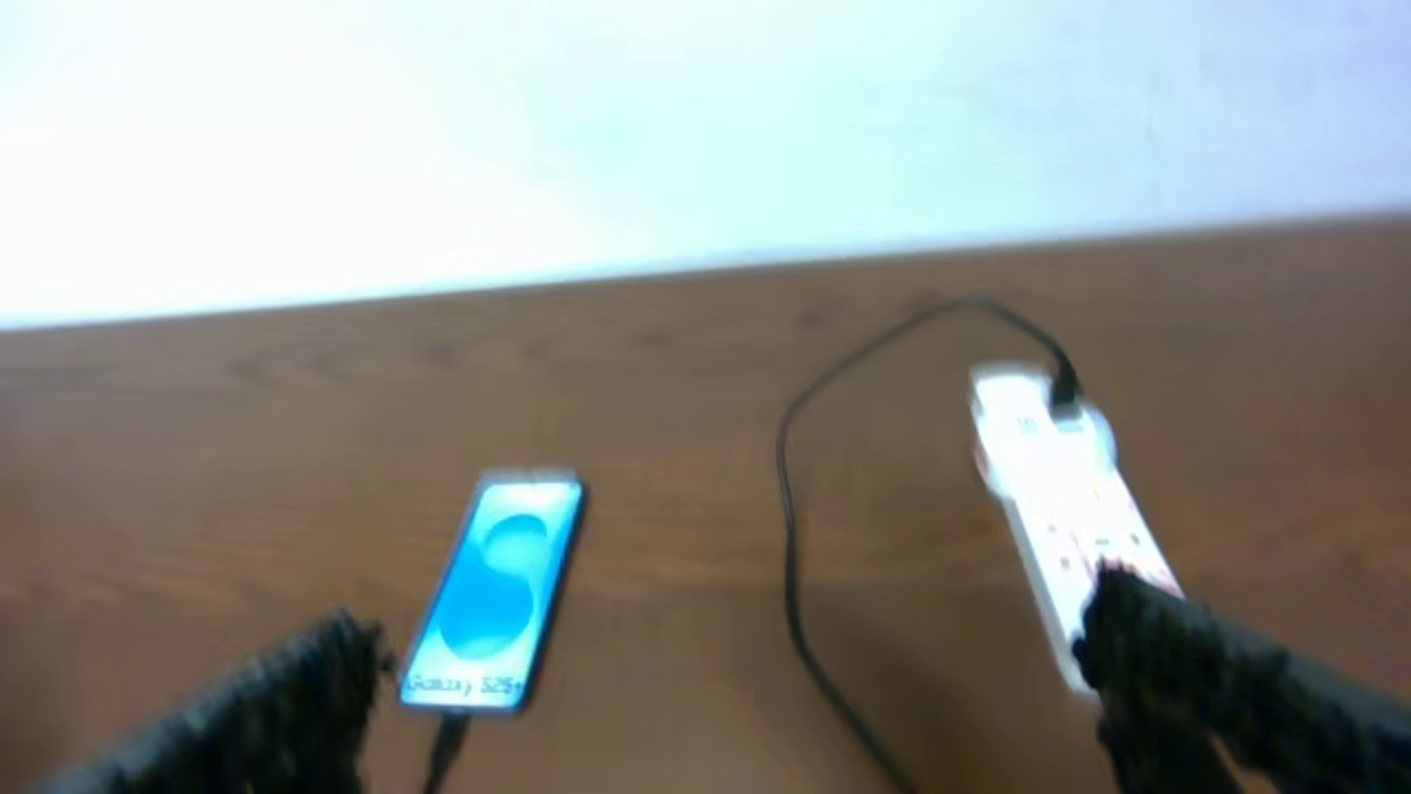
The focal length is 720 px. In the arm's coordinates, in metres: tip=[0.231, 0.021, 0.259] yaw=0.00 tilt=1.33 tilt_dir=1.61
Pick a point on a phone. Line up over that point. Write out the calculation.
Phone: pixel (477, 649)
Spot straight below the gripper: below the image
Offset right in the image ≈ -0.155 m
Offset up in the image ≈ 0.165 m
Image right, in the arm's axes = (cos(yaw), sin(yaw)) = (cos(0.00), sin(0.00)) = (1.000, 0.000)
Image up, in the arm's axes = (-sin(yaw), cos(yaw)) = (0.000, 1.000)
Move = offset right × image right + offset up × image up = -0.155 × (1.000, 0.000) + 0.165 × (0.000, 1.000) = (-0.155, 0.165) m
Target = tip + move = (0.231, 0.021) + (-0.155, 0.165) = (0.076, 0.186) m
Length of the move = √((-0.155)² + 0.165²) = 0.226 m
Lined up already (within 0.02 m)? 0.226 ≥ 0.02, so no
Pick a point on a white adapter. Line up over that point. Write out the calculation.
White adapter: pixel (1046, 455)
Spot straight below the gripper: below the image
Offset right in the image ≈ 0.159 m
Offset up in the image ≈ 0.225 m
Image right, in the arm's axes = (cos(yaw), sin(yaw)) = (cos(0.00), sin(0.00)) = (1.000, 0.000)
Image up, in the arm's axes = (-sin(yaw), cos(yaw)) = (0.000, 1.000)
Move = offset right × image right + offset up × image up = 0.159 × (1.000, 0.000) + 0.225 × (0.000, 1.000) = (0.159, 0.225) m
Target = tip + move = (0.231, 0.021) + (0.159, 0.225) = (0.390, 0.246) m
Length of the move = √(0.159² + 0.225²) = 0.276 m
Lined up already (within 0.02 m)? 0.276 ≥ 0.02, so no
